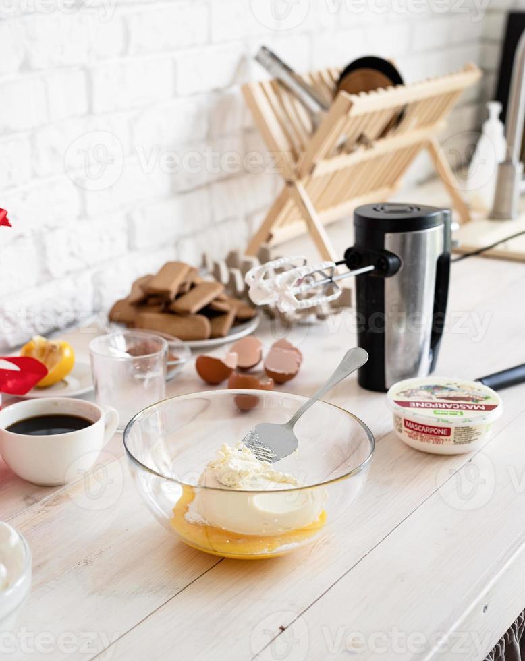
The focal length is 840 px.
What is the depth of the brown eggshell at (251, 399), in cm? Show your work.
Edges: (227, 386), (274, 386)
Physical size ≈ 5.6 cm
Size in pixels = 274 - 227 = 47 px
Distance = focal length · physical size / size in pixels = 840 · 5.6 / 47 = 100.1 cm
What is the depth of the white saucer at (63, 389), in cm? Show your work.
Edges: (22, 396), (90, 394)
Physical size ≈ 8.6 cm
Size in pixels = √((90 - 22)² + (396 - 394)²) = 68 px
Distance = focal length · physical size / size in pixels = 840 · 8.6 / 68 = 106.2 cm
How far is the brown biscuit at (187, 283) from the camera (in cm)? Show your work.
Edges: (193, 267), (177, 295)
Physical size ≈ 4.7 cm
Size in pixels = √((193 - 177)² + (295 - 267)²) = 32 px
Distance = focal length · physical size / size in pixels = 840 · 4.7 / 32 = 123.4 cm
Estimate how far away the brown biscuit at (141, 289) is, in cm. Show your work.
Edges: (144, 275), (134, 305)
Physical size ≈ 4.5 cm
Size in pixels = √((144 - 134)² + (305 - 275)²) = 32 px
Distance = focal length · physical size / size in pixels = 840 · 4.5 / 32 = 118.1 cm
